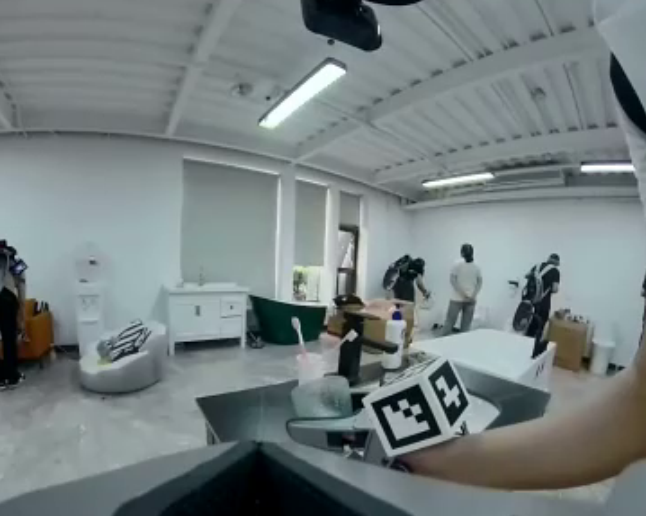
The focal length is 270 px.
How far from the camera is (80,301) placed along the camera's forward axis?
209.2 cm

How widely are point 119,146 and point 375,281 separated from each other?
15.629 feet

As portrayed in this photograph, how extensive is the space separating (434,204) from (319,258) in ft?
8.664

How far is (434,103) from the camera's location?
2887mm

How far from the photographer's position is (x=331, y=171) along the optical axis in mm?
4536

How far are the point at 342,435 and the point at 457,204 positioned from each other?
594.7 cm

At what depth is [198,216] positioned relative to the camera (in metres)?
3.352

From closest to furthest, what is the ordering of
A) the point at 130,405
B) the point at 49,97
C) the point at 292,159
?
1. the point at 130,405
2. the point at 49,97
3. the point at 292,159

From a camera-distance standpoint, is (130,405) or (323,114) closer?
(130,405)

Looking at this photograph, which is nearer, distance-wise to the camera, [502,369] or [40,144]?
[502,369]

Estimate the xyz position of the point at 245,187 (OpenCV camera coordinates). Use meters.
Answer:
(-1.076, -1.042, 3.844)

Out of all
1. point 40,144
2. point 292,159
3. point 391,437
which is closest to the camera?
point 391,437

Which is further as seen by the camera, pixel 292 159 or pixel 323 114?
pixel 292 159

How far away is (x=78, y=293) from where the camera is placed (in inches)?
82.24

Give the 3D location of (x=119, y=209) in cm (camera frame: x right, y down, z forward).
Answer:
(-233.6, -68.8, 267.3)

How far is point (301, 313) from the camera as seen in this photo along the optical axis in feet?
11.501

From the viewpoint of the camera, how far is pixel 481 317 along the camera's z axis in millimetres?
4614

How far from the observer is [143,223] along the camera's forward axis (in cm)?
285.0

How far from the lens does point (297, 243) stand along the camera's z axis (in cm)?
446.5

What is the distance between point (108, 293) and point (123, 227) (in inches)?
32.61

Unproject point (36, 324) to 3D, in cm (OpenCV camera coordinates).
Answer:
(-273.1, 51.4, 165.7)

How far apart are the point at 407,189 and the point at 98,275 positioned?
5594 millimetres

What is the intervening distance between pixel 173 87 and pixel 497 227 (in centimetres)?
535.0
